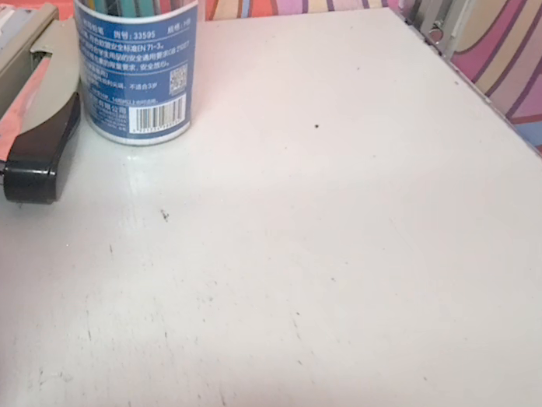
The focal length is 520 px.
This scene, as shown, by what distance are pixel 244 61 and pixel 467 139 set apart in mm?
137

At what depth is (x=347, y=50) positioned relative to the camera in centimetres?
38.8

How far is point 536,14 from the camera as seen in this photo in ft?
1.38

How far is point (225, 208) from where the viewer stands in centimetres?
26.0

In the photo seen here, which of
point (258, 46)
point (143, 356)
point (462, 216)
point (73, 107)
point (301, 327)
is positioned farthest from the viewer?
point (258, 46)

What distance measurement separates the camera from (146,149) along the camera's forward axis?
27.8 cm

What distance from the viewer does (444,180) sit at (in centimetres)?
30.5

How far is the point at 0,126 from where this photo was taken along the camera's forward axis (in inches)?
9.24

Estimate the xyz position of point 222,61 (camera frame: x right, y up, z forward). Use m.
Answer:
(-0.035, 0.089, 0.355)

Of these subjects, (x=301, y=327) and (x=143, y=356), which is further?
(x=301, y=327)

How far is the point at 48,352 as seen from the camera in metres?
0.19

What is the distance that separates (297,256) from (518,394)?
3.53 inches

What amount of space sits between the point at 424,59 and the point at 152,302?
265 millimetres

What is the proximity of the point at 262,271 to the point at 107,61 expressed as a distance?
12.0 cm

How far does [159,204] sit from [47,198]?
55 millimetres

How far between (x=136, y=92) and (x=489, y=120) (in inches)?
8.25

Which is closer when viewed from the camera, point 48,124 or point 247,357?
point 247,357

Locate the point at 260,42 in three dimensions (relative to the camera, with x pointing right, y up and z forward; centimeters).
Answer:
(-1.1, 10.5, 37.8)

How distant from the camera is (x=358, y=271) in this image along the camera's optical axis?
0.25m

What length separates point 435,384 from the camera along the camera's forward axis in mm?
219

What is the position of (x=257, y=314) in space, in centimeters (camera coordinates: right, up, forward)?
(-0.8, -4.2, 22.1)

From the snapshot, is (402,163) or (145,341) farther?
(402,163)

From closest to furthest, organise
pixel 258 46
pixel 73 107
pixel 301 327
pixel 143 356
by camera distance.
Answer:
pixel 143 356, pixel 301 327, pixel 73 107, pixel 258 46
